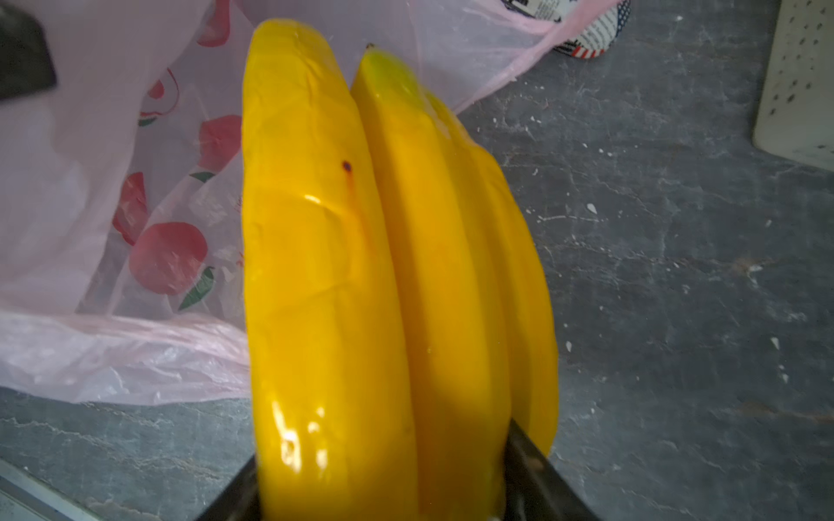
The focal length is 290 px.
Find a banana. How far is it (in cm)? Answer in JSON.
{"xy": [331, 393], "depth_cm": 5.2}
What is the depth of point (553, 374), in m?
0.098
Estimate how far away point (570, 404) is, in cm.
22.2
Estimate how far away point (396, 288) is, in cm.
6.6
